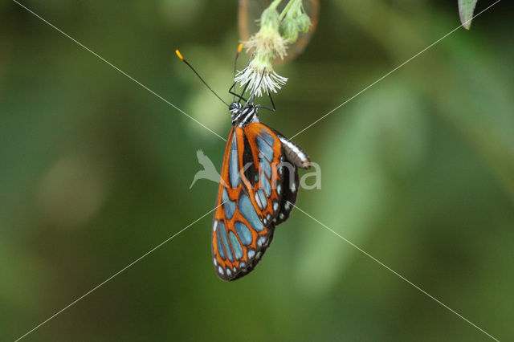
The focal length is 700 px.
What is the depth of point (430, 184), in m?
0.185
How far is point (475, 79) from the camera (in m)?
0.163
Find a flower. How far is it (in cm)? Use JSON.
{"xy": [264, 56], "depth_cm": 12.8}
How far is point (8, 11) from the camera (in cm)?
18.6
